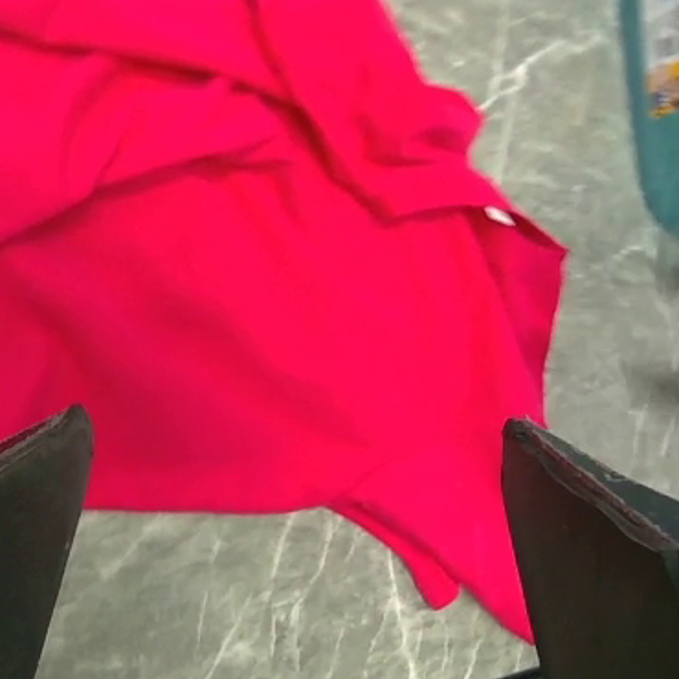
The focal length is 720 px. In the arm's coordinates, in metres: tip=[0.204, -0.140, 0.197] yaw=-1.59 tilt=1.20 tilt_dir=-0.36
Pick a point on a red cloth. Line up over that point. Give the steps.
Red cloth: at (123, 158)
Spot straight below the gripper: (15, 454)
Gap right in the image ≈ 0.028 m
Gap up in the image ≈ 0.128 m
Image right, in the arm's axes = (cos(yaw), sin(yaw)) = (cos(-1.59), sin(-1.59)) = (-0.019, -1.000)
Image up, in the arm's axes = (-sin(yaw), cos(yaw)) = (1.000, -0.019)
Move = gap right × image right + gap up × image up = 0.028 × (-0.019, -1.000) + 0.128 × (1.000, -0.019) = (0.127, -0.030) m
Target = tip + move = (0.204, -0.140) + (0.127, -0.030) = (0.331, -0.170) m
Distance to move = √(0.127² + (-0.030)²) = 0.130 m
Already lined up (within 0.02 m)? 0.130 ≥ 0.02, so no
